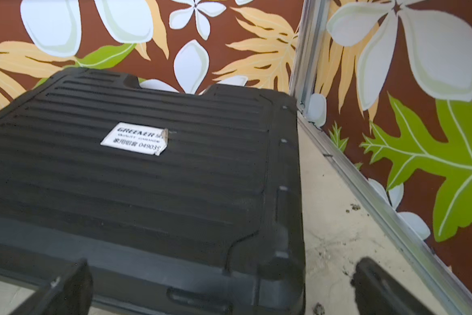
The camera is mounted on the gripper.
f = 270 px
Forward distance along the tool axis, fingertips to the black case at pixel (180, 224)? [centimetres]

The axial distance from the jaws to the black case at pixel (180, 224) is 8.9 centimetres.

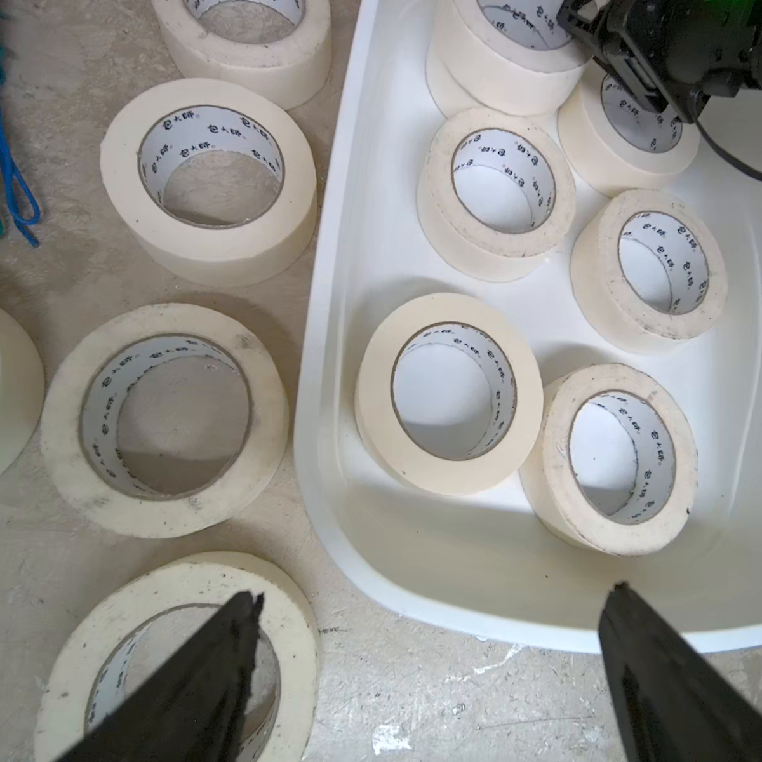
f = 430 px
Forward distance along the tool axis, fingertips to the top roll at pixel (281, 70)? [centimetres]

The axial distance from the jaws to the top roll at pixel (281, 70) is 27.7 centimetres.

